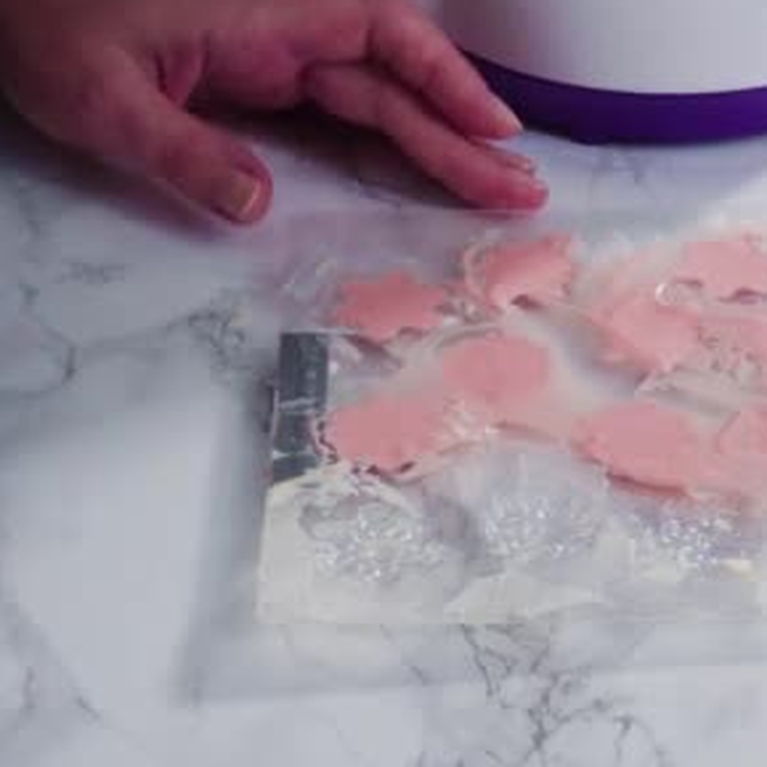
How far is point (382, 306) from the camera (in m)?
1.03
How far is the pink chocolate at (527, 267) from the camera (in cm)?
104.7
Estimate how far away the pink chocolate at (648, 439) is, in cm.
99.1
